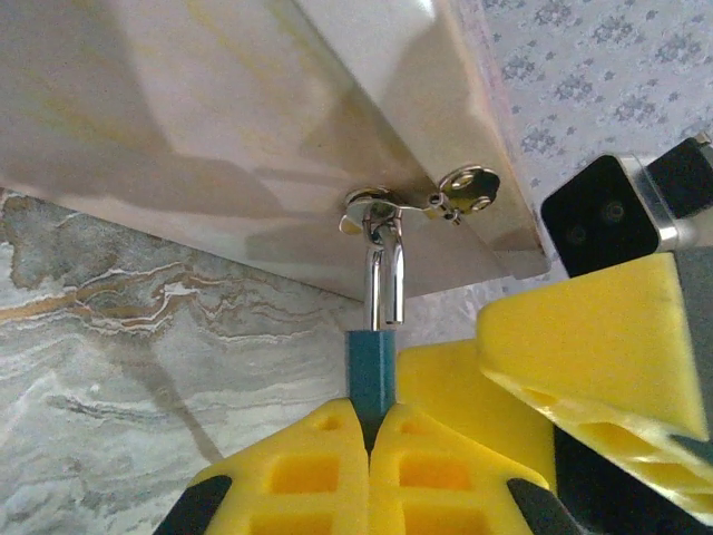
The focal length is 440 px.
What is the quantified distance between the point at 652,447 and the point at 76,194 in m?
0.121

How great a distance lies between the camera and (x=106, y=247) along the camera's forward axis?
9.9 centimetres

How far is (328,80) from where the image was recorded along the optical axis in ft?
0.212

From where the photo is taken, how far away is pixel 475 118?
0.242 feet

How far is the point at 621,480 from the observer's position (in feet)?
0.427

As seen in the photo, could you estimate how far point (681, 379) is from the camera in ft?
0.239

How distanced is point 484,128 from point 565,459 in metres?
0.111

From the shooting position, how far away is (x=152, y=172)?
84 millimetres

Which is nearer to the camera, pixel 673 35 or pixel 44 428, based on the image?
pixel 44 428

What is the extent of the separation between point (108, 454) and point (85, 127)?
64 millimetres

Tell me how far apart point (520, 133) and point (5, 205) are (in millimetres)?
687

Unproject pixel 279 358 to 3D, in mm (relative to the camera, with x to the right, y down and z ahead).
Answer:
(-28, 30, 145)

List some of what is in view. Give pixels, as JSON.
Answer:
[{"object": "thin polished steel shackle", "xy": [384, 284]}]

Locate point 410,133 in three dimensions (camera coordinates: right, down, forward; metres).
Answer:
(0.008, -0.023, 0.073)

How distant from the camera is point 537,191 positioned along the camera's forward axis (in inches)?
25.97

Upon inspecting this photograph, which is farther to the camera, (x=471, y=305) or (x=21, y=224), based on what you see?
(x=471, y=305)

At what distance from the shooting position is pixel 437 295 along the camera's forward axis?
0.324 m

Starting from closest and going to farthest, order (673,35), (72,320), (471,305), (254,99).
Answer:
(254,99)
(72,320)
(471,305)
(673,35)
